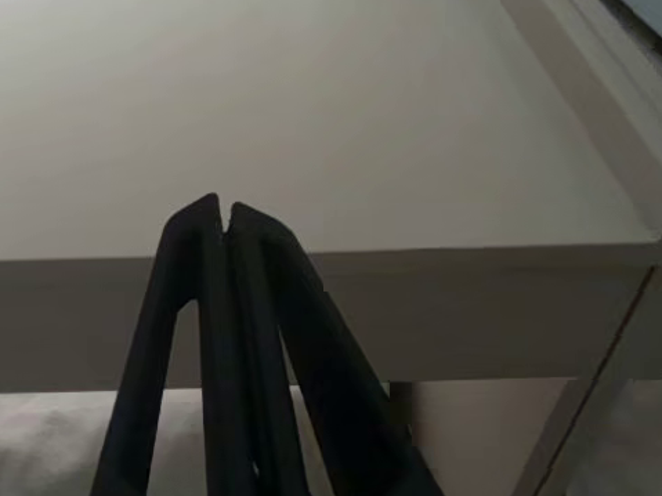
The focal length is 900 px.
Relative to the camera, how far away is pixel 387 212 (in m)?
0.425

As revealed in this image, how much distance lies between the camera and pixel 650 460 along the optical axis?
0.799 m

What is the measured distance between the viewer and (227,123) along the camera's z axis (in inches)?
18.17

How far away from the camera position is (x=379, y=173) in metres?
0.446

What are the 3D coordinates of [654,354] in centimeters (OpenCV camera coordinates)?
(15.8, 5.4, 49.8)

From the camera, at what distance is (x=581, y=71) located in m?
0.494

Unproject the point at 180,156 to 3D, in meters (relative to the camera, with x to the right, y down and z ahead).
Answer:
(-0.075, -0.045, 0.438)

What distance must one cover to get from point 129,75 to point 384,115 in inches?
5.44

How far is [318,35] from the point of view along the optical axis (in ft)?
1.760

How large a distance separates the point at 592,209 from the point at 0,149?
0.279 metres

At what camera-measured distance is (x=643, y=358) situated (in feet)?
1.641

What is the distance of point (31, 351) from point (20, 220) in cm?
6.5

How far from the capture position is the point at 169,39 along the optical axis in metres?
0.516

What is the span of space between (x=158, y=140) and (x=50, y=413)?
1.028 ft

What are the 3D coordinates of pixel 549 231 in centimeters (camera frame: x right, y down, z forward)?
(9.2, -0.7, 42.9)

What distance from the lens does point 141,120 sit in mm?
456
